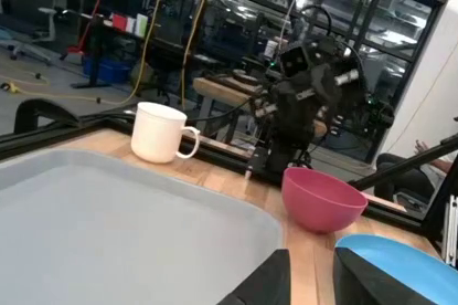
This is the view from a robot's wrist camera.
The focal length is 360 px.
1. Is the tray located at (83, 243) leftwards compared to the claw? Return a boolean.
True
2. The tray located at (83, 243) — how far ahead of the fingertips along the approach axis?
Roughly 264 mm
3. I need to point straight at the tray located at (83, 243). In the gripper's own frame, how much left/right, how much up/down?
238 mm left, then 126 mm down
